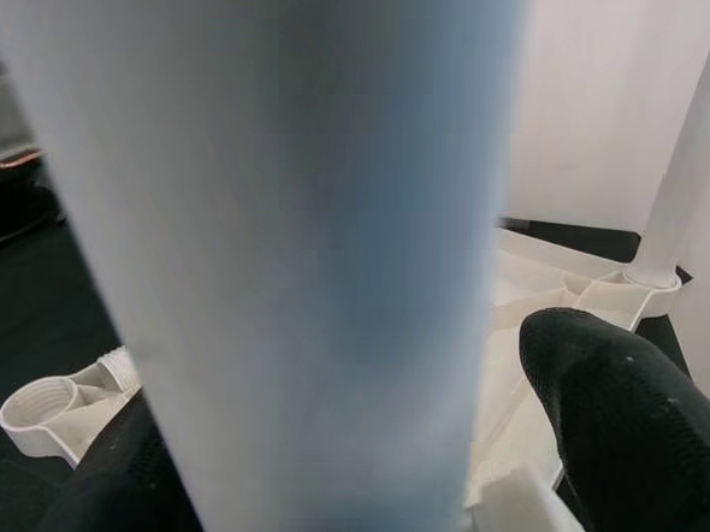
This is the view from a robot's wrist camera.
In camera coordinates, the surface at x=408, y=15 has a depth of 0.042 m.
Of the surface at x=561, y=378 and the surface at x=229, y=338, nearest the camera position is the surface at x=229, y=338.
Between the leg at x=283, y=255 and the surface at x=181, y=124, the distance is 0.014 m.
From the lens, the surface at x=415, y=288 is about 0.050 m away.
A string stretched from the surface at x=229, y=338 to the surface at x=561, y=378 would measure 0.058 m.
